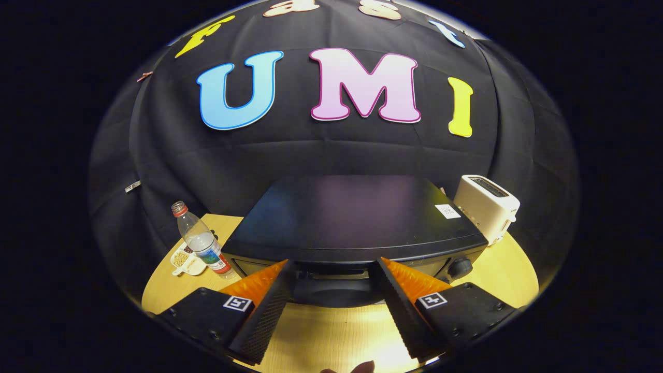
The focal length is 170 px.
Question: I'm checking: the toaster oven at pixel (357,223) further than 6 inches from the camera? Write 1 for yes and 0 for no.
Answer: 1

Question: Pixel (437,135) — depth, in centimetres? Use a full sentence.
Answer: Pixel (437,135) sits 52.5 centimetres from the camera.

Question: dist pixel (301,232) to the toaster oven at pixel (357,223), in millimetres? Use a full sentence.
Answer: The straight-line distance between pixel (301,232) and the toaster oven at pixel (357,223) is 67 millimetres.

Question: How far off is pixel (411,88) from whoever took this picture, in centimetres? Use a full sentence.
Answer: The distance between the lens and pixel (411,88) is 43.1 centimetres.

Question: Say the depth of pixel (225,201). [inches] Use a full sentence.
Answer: Relative to the camera, pixel (225,201) sits at a depth of 22.0 inches.

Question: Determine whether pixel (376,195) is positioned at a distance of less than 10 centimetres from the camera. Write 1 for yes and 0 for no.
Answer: 0

